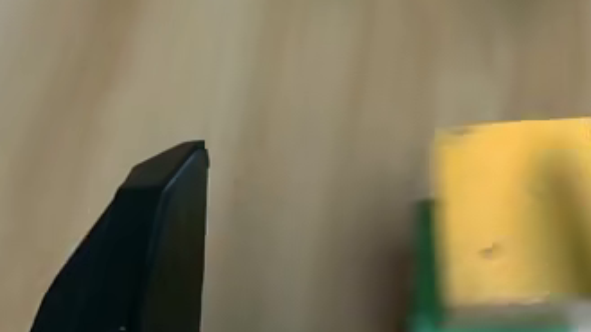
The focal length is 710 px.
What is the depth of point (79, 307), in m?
0.079
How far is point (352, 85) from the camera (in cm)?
30.3
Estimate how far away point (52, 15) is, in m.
0.331
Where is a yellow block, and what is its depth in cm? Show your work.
Position in the image: (529, 232)
Edge pixels: (517, 122), (540, 304)
Apparent size = √((540 − 517)² + (304 − 122)²) = 183 px
Real size ≈ 4.6 cm
Depth = focal length × real size ÷ apparent size = 710 × 4.6 ÷ 183 = 17.8 cm
